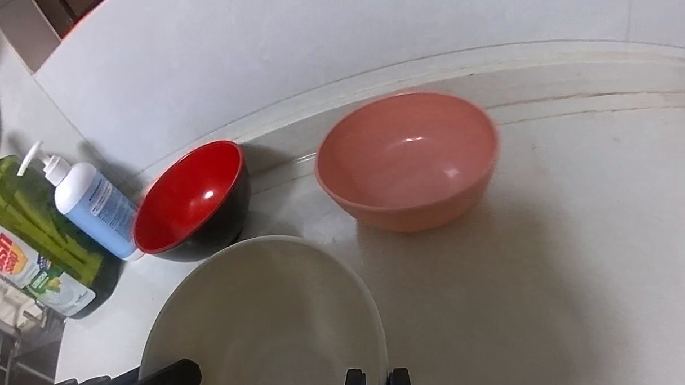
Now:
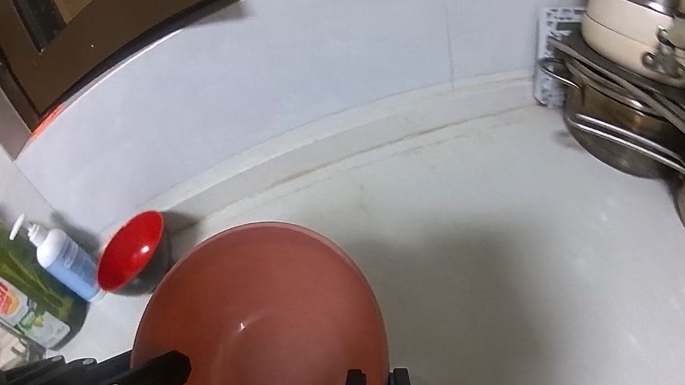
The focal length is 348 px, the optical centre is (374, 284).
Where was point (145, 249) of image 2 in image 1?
[209, 194]
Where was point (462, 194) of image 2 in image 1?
[658, 181]
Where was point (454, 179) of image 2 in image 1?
[644, 160]
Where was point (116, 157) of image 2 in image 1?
[178, 64]
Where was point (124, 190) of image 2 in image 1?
[185, 112]
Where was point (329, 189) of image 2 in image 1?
hidden
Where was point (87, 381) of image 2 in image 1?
on the gripper
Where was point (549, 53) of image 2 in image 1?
out of view
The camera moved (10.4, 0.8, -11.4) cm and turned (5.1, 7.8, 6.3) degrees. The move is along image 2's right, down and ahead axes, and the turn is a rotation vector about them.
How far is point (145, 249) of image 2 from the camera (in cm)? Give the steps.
Match in image 1: (209, 194)
Lens distortion: too large to triangulate
Depth by eye ≈ 39.2 cm
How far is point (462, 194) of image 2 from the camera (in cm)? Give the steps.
Match in image 1: (658, 181)
Lens distortion: too large to triangulate
Depth by eye ≈ 36.6 cm
